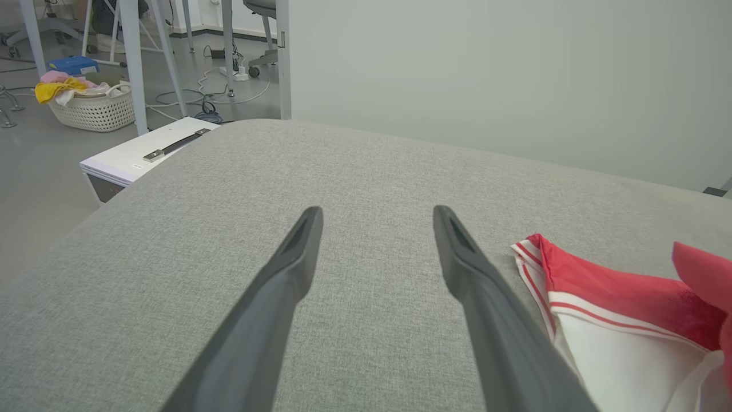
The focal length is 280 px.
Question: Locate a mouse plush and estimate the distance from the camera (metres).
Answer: not in the image

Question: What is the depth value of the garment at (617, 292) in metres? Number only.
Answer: 0.239

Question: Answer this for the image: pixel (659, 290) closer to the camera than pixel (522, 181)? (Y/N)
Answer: Y

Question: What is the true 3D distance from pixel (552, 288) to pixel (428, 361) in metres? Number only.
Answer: 0.116

